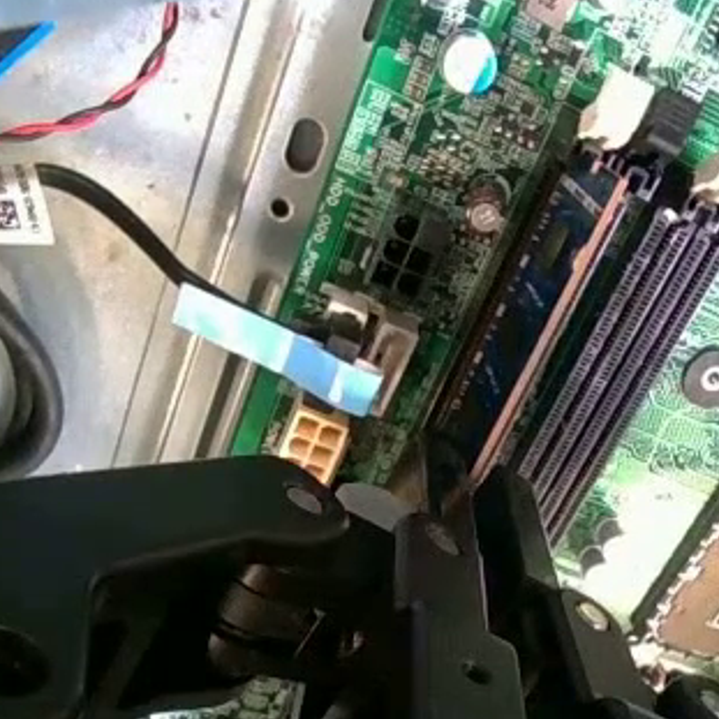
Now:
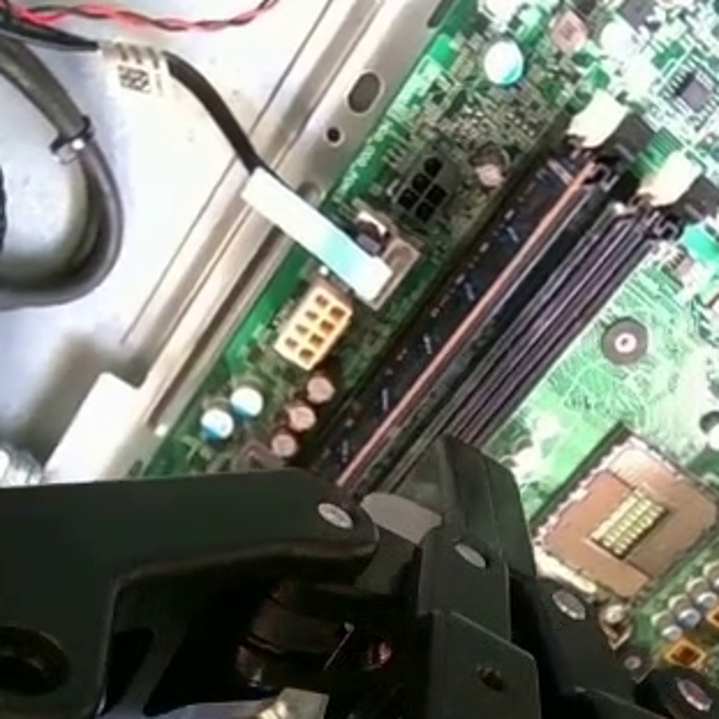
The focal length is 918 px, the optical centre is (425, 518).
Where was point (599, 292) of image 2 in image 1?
[667, 325]
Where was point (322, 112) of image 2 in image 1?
[259, 182]
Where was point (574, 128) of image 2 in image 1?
[586, 129]
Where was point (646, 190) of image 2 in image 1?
[704, 186]
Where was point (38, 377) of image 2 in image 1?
hidden
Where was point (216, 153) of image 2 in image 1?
[145, 266]
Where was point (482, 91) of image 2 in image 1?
[452, 107]
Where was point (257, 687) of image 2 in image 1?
on the gripper
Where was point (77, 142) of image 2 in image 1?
out of view
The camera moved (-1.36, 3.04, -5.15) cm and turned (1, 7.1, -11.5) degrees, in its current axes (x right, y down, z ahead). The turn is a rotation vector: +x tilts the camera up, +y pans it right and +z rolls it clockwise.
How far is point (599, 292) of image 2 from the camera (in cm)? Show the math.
Match in image 1: (667, 325)
Lens distortion: small
Corrected for the turn = (667, 325) rotated by (-1, -7.1, 11.5) degrees = (579, 386)
Disparity in y = 386 - 292 = 94 px
Pixels from centre = 386 - 518 = -132 px
Depth = (focal length × move down - pixels from centre × move ahead) / disparity = (918 × 3.04 - (-132) × (-5.15)) / 94 = (2790.72 - 679.8) / 94 = 2110.92 / 94 = 22.5 cm
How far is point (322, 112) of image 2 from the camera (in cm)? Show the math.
Match in image 1: (259, 182)
Lens distortion: small
Corrected for the turn = (259, 182) rotated by (-1, -7.1, 11.5) degrees = (212, 153)
Disparity in x = 212 - 322 = -110 px
Pixels from centre = 212 - 425 = -213 px
Depth = (focal length × move right - pixels from centre × move ahead) / disparity = (918 × (-1.36) - (-213) × (-5.15)) / (-110) = (-1248.48 - 1096.95) / (-110) = -2345.43 / (-110) = 21.3 cm
